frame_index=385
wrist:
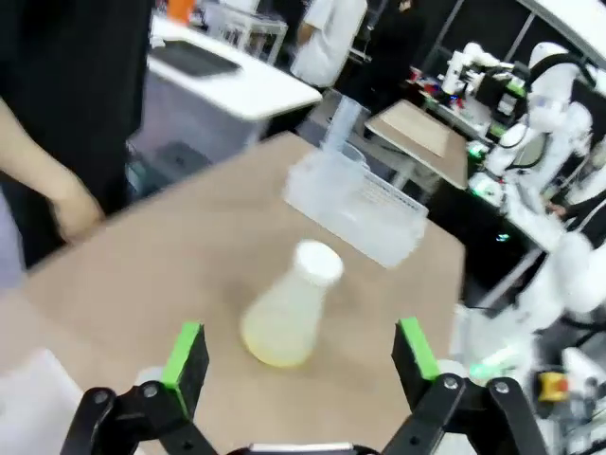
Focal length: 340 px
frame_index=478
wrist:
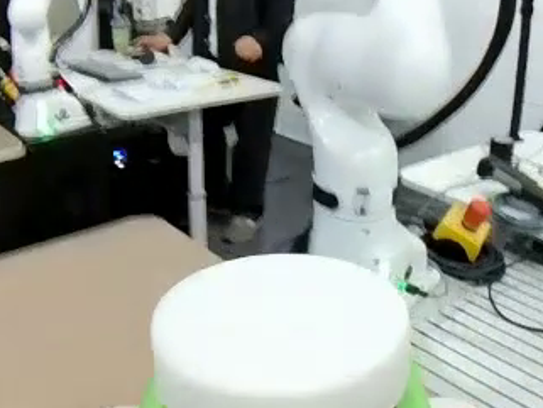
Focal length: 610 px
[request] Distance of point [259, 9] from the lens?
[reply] 230.4 centimetres
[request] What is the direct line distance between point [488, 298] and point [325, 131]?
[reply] 37.0 centimetres
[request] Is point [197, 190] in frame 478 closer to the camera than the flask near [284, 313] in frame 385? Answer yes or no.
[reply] no
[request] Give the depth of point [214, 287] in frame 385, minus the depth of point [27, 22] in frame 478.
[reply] -104.3 centimetres
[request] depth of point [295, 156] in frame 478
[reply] 377.6 centimetres
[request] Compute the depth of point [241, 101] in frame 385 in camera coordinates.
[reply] 104.1 centimetres
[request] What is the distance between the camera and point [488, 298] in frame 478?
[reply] 88.2 centimetres
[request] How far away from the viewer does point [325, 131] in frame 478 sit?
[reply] 76.4 centimetres
